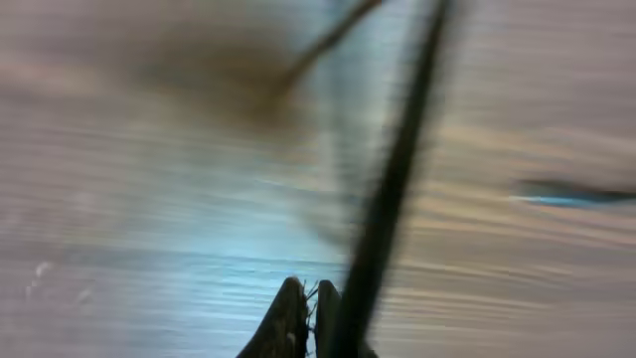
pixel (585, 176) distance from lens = 14.2 centimeters
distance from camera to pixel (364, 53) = 11.5 centimeters
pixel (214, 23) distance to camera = 10.8 centimeters
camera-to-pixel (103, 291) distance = 13.7 centimeters
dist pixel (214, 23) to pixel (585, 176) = 16.6 centimeters
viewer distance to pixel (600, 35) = 12.1 centimeters
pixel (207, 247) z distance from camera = 13.5 centimeters
